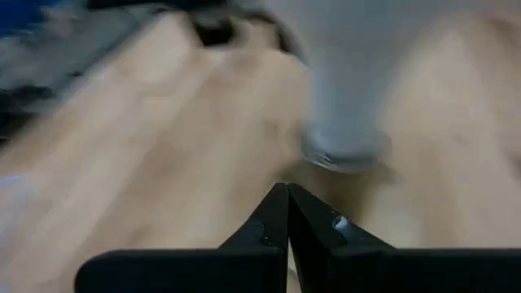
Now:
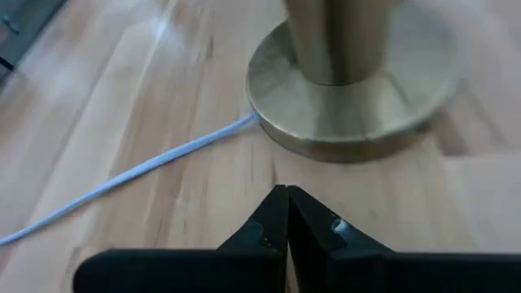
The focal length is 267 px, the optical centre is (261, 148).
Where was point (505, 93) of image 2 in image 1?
hidden
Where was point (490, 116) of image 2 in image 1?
hidden
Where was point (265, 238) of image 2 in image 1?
on the gripper
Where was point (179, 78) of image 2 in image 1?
[161, 165]
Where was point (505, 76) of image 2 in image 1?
hidden
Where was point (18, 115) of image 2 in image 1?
[38, 150]
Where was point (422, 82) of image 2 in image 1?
hidden
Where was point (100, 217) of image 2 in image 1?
[64, 265]
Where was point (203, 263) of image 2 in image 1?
on the gripper
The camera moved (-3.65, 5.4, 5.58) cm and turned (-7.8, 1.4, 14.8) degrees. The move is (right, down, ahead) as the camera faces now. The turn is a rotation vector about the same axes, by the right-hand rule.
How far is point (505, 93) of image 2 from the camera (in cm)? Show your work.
Same point in image 1: hidden, so can't triangulate
Depth ~ 10.9 cm
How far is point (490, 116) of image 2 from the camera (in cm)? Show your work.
Same point in image 1: hidden, so can't triangulate
Depth ~ 10.5 cm
